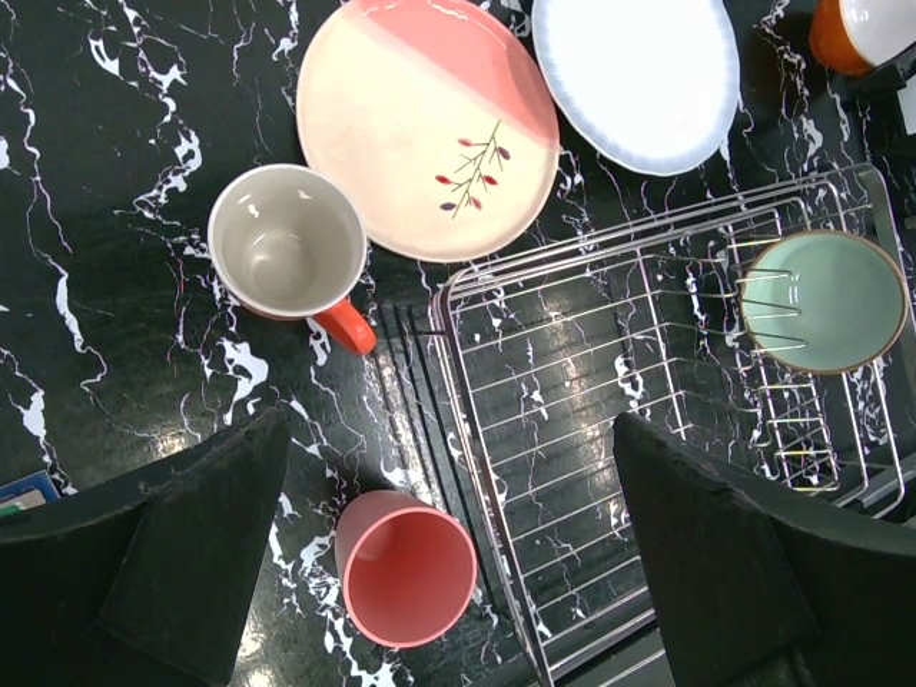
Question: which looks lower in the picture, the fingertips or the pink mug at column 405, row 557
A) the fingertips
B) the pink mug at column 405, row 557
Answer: B) the pink mug at column 405, row 557

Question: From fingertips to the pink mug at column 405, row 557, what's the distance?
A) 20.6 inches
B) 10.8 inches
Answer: B) 10.8 inches

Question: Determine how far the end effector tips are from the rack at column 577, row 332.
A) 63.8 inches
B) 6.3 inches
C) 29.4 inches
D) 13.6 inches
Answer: D) 13.6 inches

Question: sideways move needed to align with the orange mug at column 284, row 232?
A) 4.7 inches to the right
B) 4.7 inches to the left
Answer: B) 4.7 inches to the left

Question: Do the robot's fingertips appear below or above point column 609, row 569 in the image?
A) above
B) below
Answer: A) above

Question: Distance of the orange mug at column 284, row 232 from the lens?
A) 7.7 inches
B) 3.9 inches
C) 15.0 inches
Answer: C) 15.0 inches

